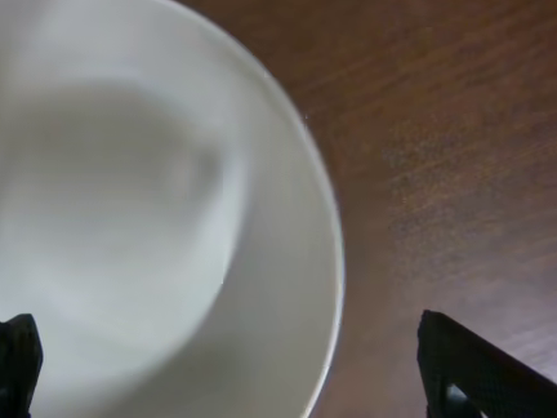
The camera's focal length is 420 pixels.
**how far do the fingers have to go forward to get to the white bowl at (70,174)
(in inches)**
4 inches

**Is the white bowl at (70,174) leftward or rightward of the gripper?**
Left

